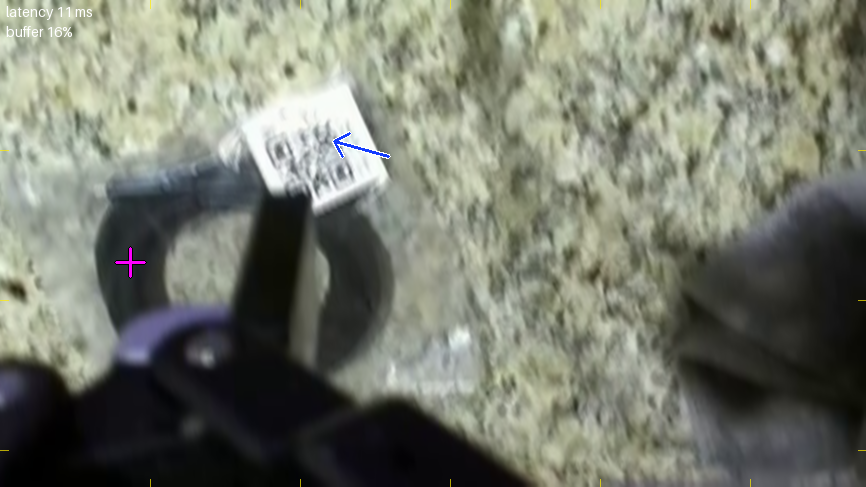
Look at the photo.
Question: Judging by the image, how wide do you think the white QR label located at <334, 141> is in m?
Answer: 0.050 m.

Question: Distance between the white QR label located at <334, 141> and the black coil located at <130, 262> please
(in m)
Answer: 0.117 m.

